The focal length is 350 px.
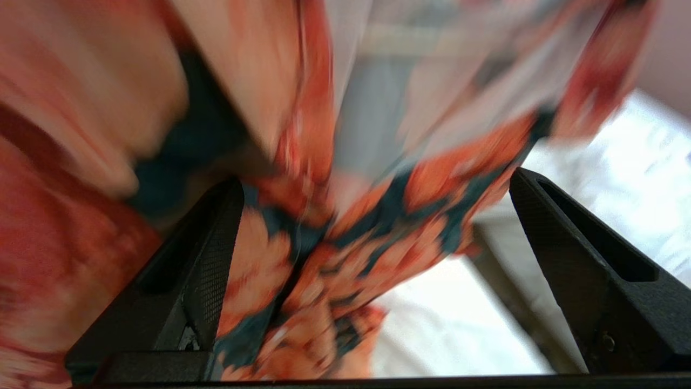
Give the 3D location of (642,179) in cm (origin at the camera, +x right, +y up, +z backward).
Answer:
(90.6, 6.2, -104.9)

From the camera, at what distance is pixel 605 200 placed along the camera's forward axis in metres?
0.910

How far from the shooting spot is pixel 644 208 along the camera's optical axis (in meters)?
0.939

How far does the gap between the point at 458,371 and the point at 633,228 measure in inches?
26.19

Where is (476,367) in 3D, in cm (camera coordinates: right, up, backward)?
(22.1, -28.0, -57.8)

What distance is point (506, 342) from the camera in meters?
0.631

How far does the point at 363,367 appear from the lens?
0.497 metres

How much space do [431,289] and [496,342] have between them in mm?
145

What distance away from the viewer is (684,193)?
3.613 feet

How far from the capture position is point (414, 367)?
21.64 inches

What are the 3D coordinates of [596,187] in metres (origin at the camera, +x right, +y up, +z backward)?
(0.680, 0.033, -0.933)

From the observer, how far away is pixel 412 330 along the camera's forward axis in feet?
1.945

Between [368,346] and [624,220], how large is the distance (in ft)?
2.572

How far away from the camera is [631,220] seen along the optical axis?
89.0 cm

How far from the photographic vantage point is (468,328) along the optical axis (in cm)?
62.8
